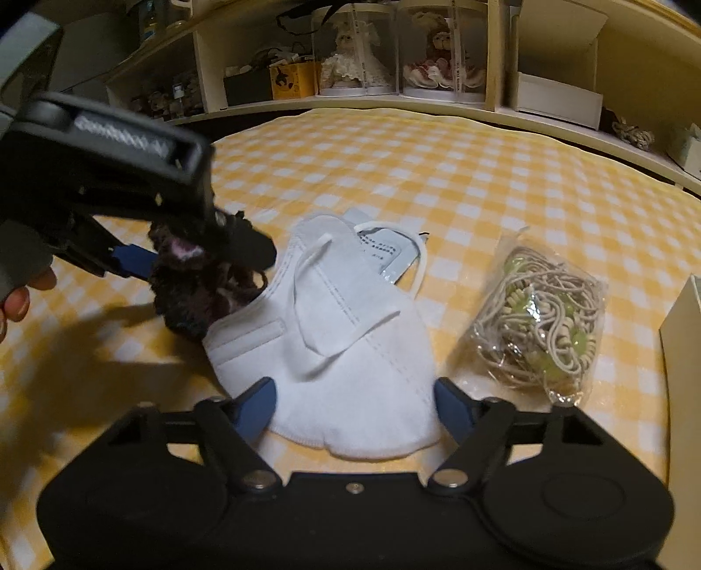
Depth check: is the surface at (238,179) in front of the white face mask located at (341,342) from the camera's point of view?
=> no
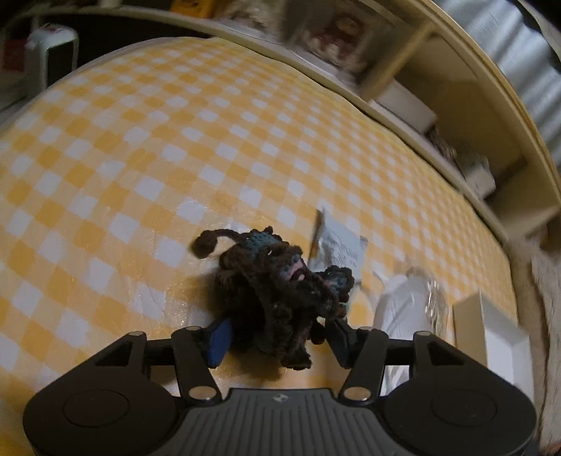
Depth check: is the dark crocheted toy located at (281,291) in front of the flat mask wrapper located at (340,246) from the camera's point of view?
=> yes
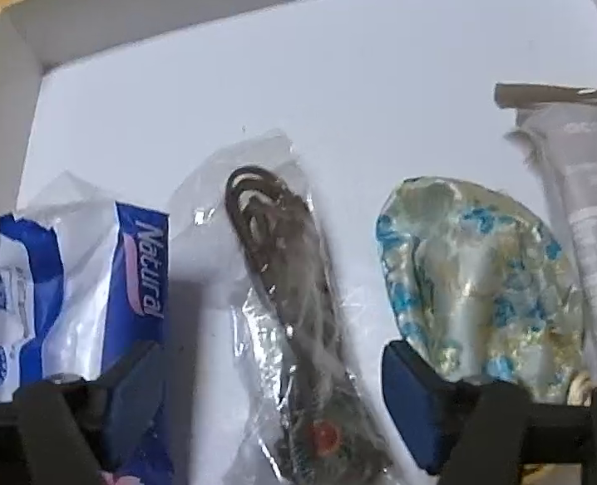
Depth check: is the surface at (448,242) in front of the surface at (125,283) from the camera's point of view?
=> yes
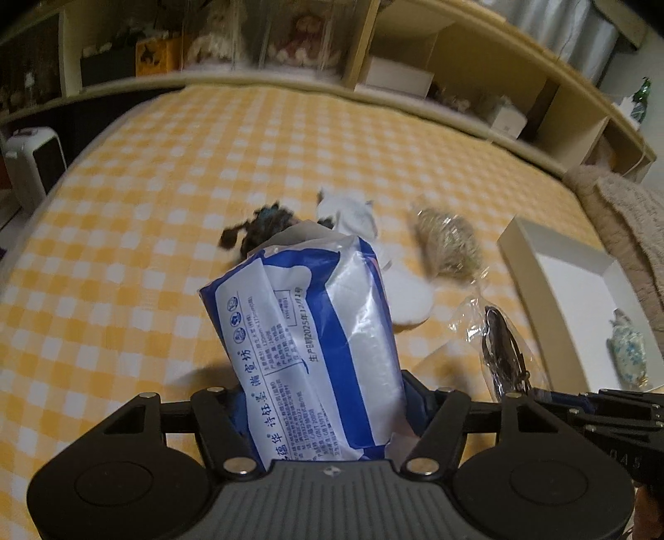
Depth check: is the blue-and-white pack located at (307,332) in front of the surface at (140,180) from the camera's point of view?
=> yes
